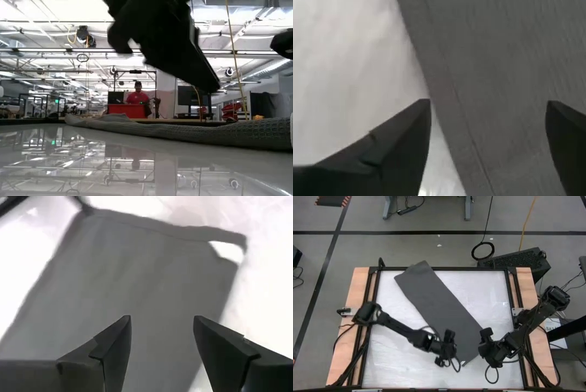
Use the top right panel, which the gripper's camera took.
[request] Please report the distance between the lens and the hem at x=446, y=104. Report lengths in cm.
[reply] around 15.5 centimetres
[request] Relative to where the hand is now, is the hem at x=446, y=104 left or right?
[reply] left
